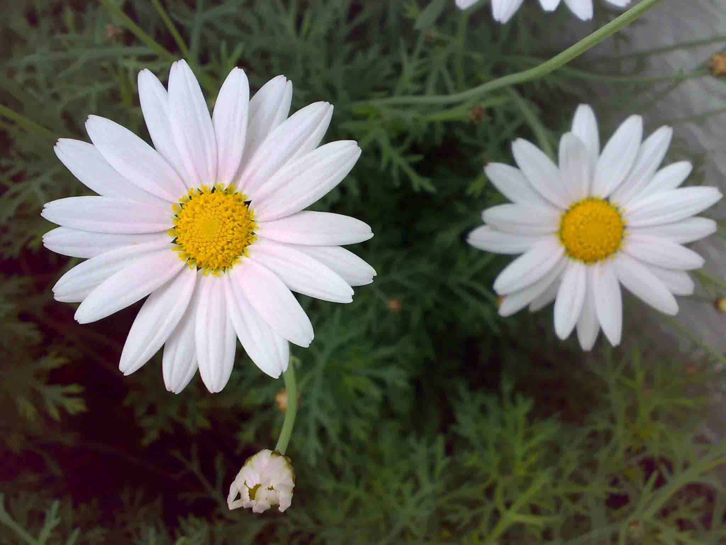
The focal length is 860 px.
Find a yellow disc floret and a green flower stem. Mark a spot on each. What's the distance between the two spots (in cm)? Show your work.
Yellow disc floret: at (213, 228), depth ≈ 14.2 cm
Green flower stem: at (290, 410), depth ≈ 13.7 cm
Offset across the image ≈ 3.2 cm
Depth offset = 14.2 − 13.7 = 0.5 cm
Straight-line distance = √(offset across the image² + depth offset²) = √(3.2² + 0.5²) = 3.2 cm
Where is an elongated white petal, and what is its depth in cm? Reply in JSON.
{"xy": [192, 125], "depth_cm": 13.3}
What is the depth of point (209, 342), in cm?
13.8
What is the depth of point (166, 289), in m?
0.142
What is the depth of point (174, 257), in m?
0.144
